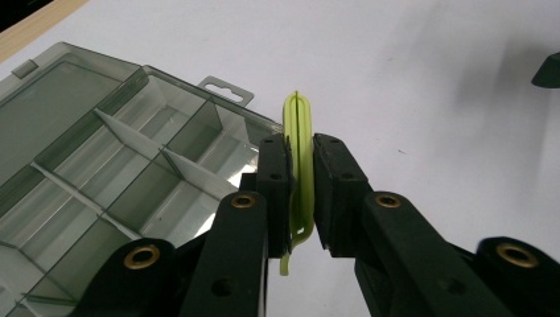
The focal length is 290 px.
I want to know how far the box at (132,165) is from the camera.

The depth is 212 millimetres.

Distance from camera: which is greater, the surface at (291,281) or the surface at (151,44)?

the surface at (151,44)

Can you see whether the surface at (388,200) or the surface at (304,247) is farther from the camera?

The surface at (304,247), I'd say.

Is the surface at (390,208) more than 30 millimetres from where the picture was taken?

Yes.

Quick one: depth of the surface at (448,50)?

About 262 millimetres from the camera.

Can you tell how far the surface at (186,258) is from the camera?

The camera is 68 millimetres from the surface at (186,258).

